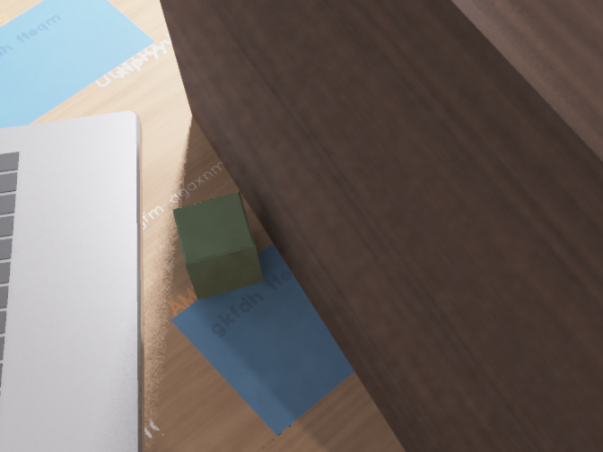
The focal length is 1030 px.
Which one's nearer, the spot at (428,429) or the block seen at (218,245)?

the spot at (428,429)

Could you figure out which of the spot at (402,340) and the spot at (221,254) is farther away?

the spot at (221,254)

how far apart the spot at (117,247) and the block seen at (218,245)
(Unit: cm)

about 8.5 centimeters

